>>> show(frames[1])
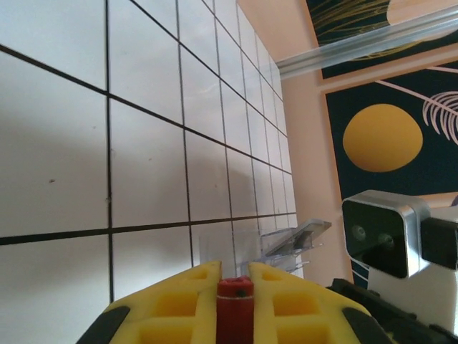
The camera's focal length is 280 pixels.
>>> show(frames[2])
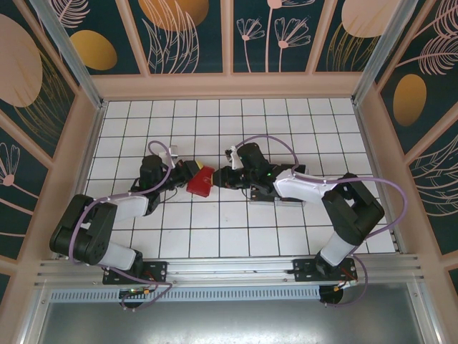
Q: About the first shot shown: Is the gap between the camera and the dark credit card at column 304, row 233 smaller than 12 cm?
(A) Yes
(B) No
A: B
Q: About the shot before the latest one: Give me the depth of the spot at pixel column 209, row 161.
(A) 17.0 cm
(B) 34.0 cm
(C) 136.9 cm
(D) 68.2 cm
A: B
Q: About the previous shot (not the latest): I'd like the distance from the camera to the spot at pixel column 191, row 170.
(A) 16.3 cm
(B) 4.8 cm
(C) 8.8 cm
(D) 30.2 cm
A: D
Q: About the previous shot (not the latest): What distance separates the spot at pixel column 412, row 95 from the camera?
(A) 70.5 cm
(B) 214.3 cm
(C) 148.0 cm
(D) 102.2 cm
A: A
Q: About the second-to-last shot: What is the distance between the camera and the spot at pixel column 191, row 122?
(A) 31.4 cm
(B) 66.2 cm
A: A
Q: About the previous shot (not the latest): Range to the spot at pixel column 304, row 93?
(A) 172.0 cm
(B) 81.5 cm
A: B
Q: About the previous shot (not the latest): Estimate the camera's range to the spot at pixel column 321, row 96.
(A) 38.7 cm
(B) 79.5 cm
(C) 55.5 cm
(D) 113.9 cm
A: B
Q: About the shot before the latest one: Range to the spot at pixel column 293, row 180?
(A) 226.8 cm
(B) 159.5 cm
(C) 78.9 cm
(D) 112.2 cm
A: C
